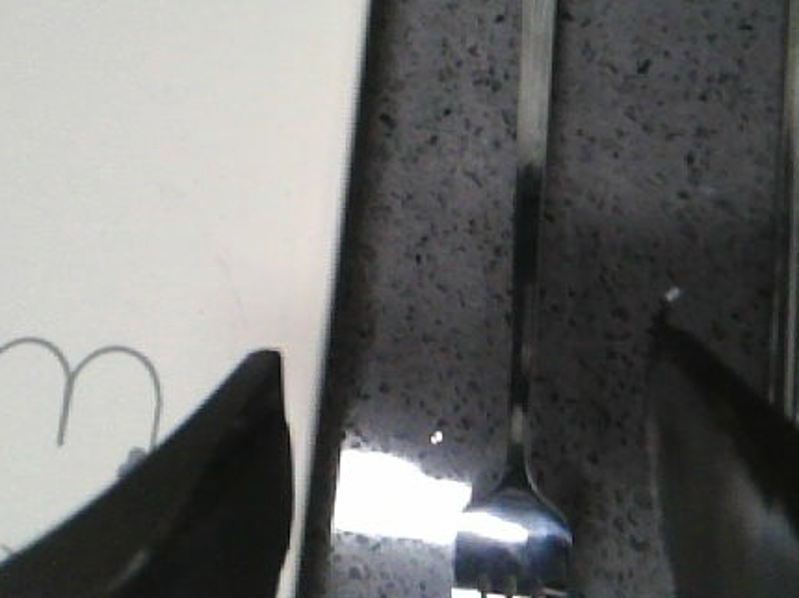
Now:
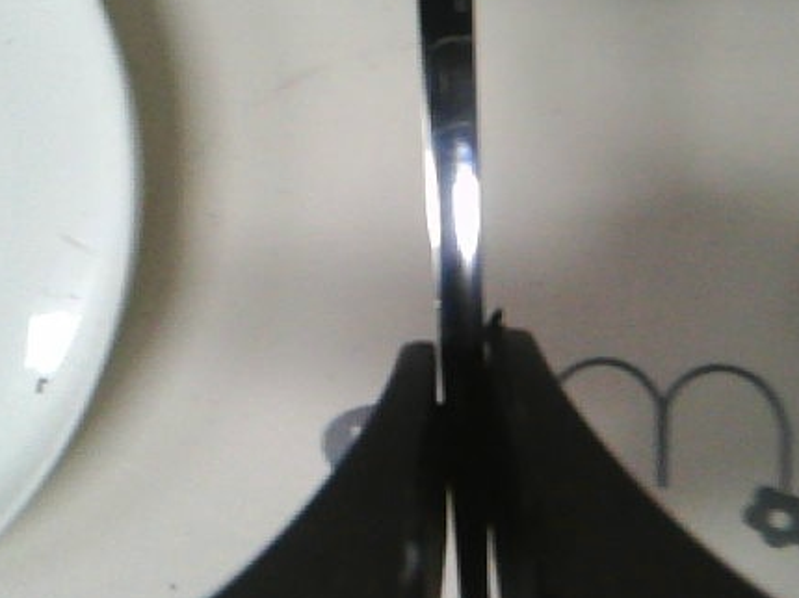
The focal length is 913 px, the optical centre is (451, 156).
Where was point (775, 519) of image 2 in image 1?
hidden
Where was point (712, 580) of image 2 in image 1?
on the gripper
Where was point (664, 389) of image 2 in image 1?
[74, 365]
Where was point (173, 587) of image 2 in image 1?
out of view
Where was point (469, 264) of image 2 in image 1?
moved
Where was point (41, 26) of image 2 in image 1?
out of view
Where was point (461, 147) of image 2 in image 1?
moved
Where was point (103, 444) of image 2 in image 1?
out of view
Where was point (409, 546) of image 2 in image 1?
on the gripper
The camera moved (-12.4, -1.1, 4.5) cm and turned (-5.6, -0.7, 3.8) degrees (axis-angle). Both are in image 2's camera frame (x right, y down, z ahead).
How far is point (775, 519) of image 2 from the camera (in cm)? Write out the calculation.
Match in image 1: hidden, so can't triangulate
Estimated depth ≈ 17.2 cm
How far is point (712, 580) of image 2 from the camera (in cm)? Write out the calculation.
Match in image 1: it moves with the camera, so can't triangulate
Estimated depth ≈ 6.5 cm
